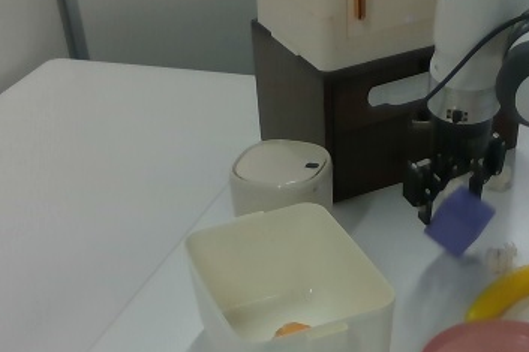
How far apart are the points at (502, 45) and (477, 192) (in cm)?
25.4
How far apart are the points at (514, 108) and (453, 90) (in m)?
0.11
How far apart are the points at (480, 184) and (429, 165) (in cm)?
10.4
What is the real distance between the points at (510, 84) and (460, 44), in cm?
9.2
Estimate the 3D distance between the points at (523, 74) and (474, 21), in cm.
9.6
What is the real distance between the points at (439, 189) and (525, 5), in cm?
26.3
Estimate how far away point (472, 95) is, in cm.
104.1
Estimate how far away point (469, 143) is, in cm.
110.0
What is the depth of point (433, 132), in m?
1.12
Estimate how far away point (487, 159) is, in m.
1.21
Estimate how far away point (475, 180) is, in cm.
121.2
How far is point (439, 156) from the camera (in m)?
1.13
